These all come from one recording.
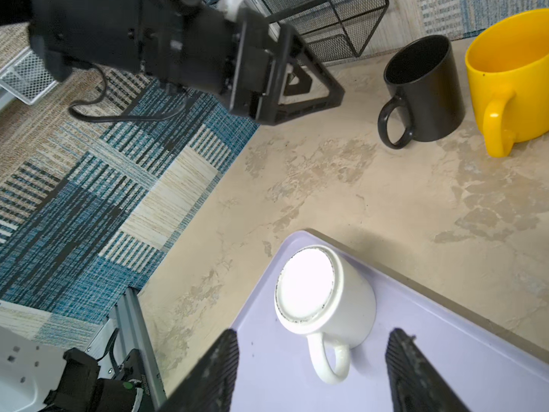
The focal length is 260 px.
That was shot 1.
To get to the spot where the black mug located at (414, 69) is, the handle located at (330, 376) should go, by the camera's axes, 126 millimeters to the right, 311 millimeters up and 135 millimeters forward.
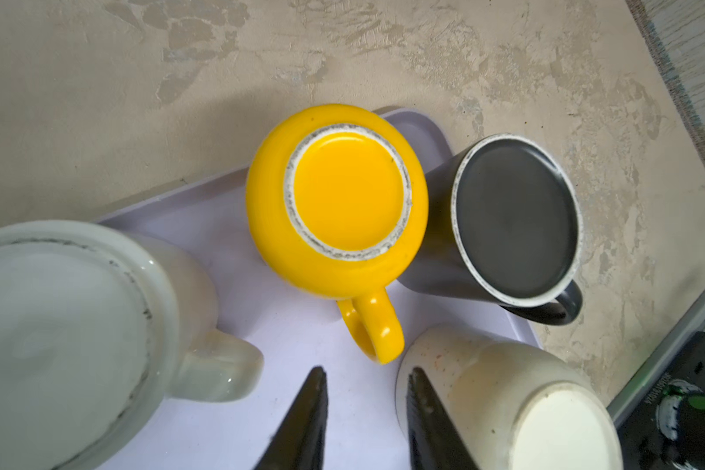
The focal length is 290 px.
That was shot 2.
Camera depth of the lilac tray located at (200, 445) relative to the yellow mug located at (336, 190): farther.
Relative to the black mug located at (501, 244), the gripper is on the left.
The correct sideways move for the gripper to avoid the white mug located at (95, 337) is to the right.
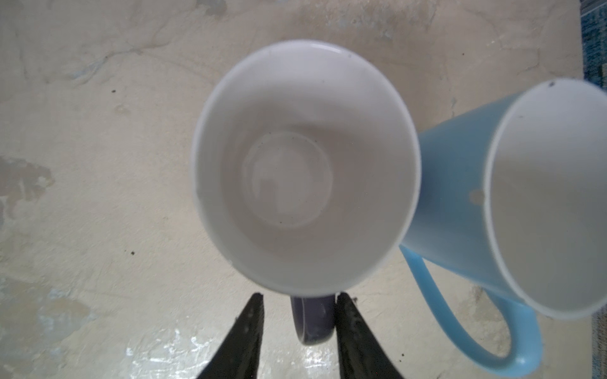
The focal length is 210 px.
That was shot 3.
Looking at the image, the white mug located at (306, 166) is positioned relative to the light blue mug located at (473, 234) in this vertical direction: up.
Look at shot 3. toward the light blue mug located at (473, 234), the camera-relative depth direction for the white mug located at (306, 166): closer
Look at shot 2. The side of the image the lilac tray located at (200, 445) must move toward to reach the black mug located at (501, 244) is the right.
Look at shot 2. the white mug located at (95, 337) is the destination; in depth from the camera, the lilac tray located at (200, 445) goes closer
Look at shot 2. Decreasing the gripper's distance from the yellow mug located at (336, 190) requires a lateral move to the left.
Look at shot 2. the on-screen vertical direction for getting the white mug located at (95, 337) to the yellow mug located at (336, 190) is up
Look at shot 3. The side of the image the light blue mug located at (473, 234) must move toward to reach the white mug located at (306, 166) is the left.
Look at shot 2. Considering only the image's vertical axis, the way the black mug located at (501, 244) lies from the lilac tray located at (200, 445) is up.
